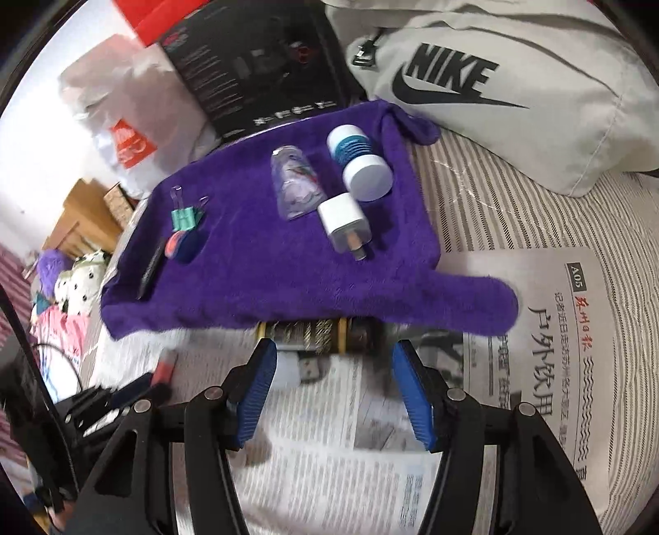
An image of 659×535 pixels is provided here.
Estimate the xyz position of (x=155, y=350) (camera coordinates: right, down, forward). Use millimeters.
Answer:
(-179, 70, 199)

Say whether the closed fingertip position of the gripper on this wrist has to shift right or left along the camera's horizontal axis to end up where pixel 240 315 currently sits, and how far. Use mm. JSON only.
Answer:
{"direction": "left", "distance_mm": 61}

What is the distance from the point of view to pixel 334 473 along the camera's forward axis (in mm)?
116

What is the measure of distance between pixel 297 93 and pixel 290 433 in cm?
37.8

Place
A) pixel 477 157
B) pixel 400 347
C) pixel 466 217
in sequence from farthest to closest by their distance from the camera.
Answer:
1. pixel 477 157
2. pixel 466 217
3. pixel 400 347

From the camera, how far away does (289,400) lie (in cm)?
14.5

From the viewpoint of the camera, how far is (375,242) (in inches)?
6.86

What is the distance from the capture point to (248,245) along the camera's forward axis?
210mm

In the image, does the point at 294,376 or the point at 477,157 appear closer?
the point at 294,376

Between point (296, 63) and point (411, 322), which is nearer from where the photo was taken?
point (411, 322)

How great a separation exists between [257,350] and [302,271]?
8.4cm

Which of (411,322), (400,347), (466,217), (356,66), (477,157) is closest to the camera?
(400,347)

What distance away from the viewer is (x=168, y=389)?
0.170 meters

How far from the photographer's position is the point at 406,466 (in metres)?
0.107

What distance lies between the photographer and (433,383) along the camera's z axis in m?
0.081

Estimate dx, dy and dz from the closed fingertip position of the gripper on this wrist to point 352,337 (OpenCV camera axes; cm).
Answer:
(0.9, -0.4, 1.4)

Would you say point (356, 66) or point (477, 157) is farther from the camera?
point (356, 66)

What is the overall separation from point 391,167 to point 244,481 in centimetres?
24.9

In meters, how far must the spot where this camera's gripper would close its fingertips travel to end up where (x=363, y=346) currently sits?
0.019

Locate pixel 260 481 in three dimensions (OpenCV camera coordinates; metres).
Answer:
(-0.049, 0.131, 0.121)

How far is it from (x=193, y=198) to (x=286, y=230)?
0.594 ft

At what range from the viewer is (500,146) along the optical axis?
0.546ft

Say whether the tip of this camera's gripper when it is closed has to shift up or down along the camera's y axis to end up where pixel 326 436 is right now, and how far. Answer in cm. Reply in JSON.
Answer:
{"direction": "down", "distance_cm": 5.5}

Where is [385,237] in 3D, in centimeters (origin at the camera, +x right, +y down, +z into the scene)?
(3.6, -3.0, 17.3)

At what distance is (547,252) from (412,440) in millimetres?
150

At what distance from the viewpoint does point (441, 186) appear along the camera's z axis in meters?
0.189

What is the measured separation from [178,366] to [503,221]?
11.48 inches
